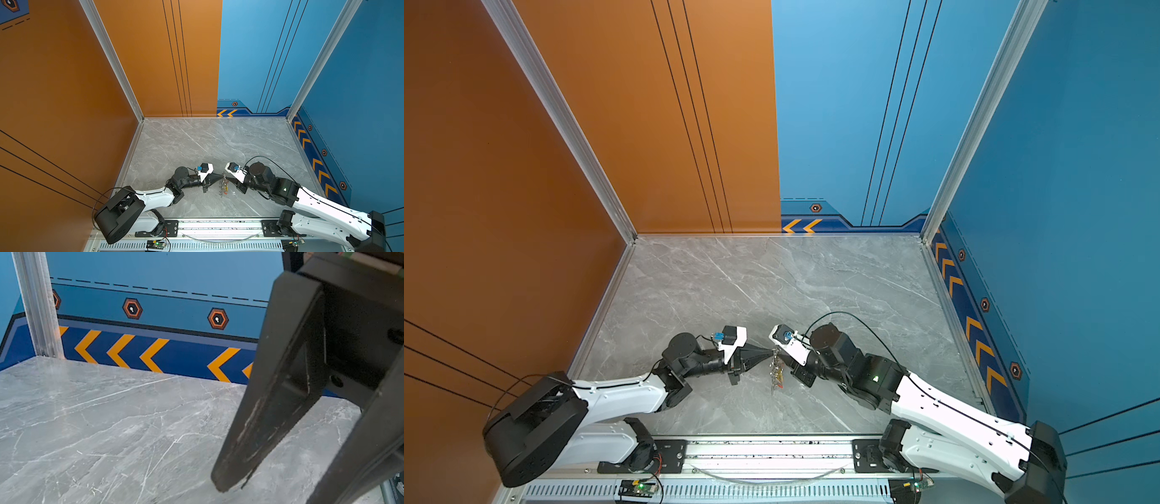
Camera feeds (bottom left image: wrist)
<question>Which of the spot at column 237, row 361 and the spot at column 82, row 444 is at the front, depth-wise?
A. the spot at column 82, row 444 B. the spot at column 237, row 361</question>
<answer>A</answer>
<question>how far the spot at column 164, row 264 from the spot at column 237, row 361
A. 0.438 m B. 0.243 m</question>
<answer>B</answer>
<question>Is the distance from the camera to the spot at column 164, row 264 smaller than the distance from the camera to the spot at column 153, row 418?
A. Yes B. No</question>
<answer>B</answer>
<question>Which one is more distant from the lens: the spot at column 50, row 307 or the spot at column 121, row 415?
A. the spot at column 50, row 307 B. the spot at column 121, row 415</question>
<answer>A</answer>
